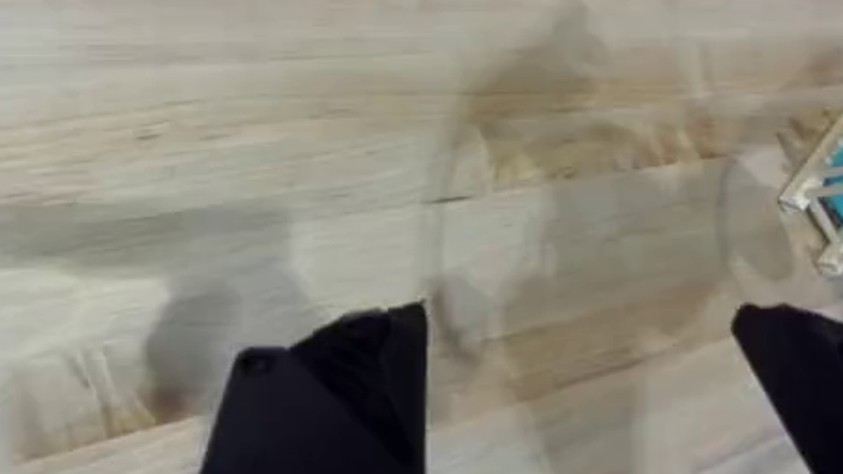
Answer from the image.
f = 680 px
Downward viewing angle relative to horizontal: 65 degrees
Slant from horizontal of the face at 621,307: 0 degrees
